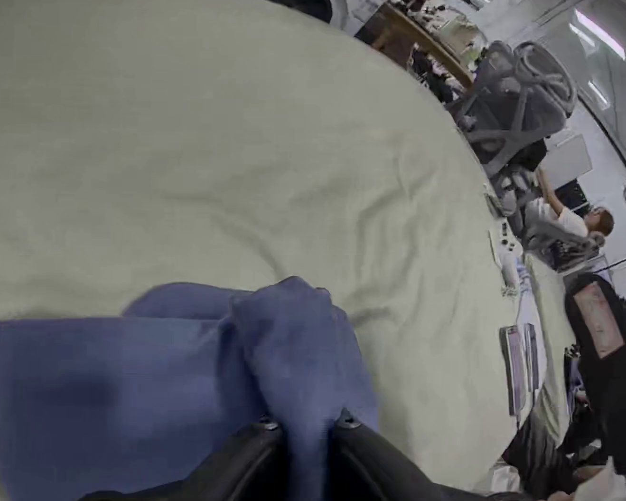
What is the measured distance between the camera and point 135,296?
0.133 m

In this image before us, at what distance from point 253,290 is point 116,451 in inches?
5.06

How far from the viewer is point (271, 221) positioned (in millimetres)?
211

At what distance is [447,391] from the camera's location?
0.248 m

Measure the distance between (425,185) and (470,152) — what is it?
546mm

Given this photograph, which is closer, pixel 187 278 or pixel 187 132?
pixel 187 278

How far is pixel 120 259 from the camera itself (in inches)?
5.39

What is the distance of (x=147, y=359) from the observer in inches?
4.26

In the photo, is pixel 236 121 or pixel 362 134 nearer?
pixel 236 121

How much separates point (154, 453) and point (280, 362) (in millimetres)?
80

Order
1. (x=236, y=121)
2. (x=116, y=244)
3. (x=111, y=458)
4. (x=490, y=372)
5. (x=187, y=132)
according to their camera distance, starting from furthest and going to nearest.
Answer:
(x=490, y=372)
(x=236, y=121)
(x=187, y=132)
(x=116, y=244)
(x=111, y=458)

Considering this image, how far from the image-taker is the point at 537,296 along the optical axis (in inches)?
44.80

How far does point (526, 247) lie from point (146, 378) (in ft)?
7.499

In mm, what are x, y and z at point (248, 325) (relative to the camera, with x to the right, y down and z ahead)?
(-30, 34, 118)

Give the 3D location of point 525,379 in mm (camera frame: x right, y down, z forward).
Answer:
(417, 232, 377)

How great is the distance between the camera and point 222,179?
203mm

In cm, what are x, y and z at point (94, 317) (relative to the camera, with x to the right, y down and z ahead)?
(-11.9, 3.2, 11.2)

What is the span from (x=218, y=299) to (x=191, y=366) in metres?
0.048

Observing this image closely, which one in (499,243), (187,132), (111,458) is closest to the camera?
(111,458)

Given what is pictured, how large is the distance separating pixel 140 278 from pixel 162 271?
0.014 meters

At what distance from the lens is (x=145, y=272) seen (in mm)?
143

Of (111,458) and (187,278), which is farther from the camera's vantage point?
(187,278)

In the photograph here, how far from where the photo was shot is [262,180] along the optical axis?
0.224m
